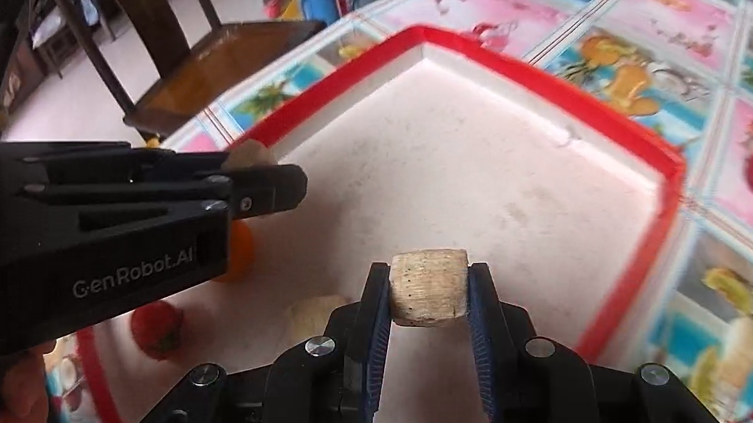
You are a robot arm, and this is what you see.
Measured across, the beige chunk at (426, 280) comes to 2.2cm.
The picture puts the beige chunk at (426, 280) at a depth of 10.9cm.
